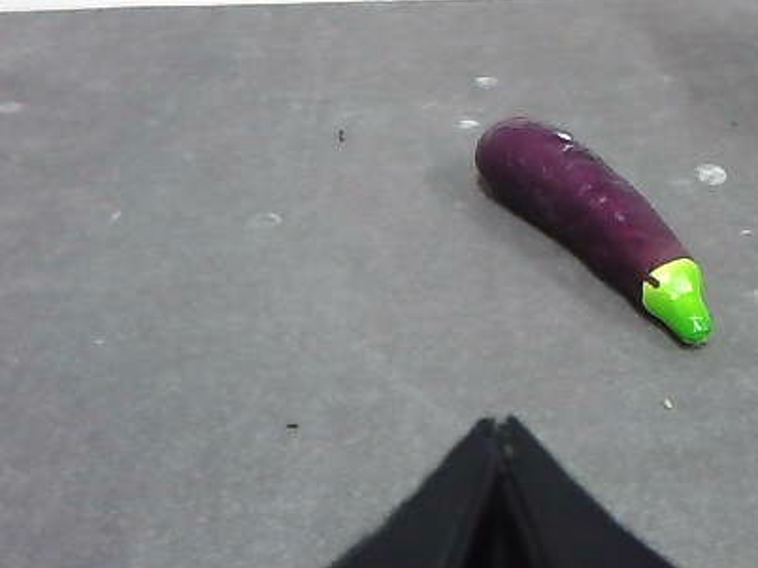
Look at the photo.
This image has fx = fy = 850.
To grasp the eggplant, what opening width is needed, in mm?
40 mm
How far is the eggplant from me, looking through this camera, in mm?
365 mm
